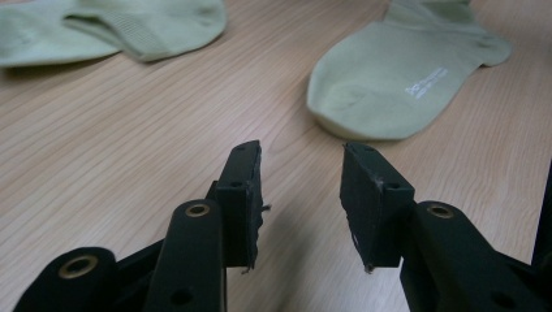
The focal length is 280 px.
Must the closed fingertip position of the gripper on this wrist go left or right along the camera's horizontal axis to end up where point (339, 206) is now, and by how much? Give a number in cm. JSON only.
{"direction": "right", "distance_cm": 2.0}

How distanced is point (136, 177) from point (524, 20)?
1.134 ft

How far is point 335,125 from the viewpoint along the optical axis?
5.89 inches

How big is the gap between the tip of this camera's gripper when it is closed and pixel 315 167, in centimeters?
3.3

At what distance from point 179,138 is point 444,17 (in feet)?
0.792

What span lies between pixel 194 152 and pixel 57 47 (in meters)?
0.106

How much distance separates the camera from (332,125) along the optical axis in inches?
5.91

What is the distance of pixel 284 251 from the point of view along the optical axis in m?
0.118

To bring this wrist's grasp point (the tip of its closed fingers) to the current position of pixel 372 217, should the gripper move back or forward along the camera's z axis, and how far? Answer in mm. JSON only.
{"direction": "back", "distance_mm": 36}

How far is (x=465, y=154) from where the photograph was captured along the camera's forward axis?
15.8 centimetres

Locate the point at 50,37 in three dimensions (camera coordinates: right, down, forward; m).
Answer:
(-0.131, -0.069, 0.163)

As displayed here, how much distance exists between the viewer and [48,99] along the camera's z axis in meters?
0.151

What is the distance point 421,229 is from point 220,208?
0.158 feet

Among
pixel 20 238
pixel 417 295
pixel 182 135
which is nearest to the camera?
pixel 417 295

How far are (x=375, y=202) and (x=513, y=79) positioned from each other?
0.203 meters

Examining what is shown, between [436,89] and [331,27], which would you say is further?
[331,27]

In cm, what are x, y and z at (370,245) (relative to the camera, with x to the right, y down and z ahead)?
(2.6, 2.5, 7.7)

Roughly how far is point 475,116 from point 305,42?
0.400 ft

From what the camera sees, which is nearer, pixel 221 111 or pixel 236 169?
pixel 236 169

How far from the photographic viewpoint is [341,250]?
0.120 meters

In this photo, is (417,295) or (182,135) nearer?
(417,295)

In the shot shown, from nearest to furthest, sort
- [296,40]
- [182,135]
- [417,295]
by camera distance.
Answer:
[417,295]
[182,135]
[296,40]

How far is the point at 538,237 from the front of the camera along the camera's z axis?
0.132m

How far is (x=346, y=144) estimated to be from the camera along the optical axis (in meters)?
0.101

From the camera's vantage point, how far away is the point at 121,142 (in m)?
0.140

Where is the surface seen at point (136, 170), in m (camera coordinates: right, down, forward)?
(-0.065, 0.007, 0.132)

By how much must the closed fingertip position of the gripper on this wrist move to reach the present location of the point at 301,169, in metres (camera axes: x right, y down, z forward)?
(0.003, 0.000, 0.029)
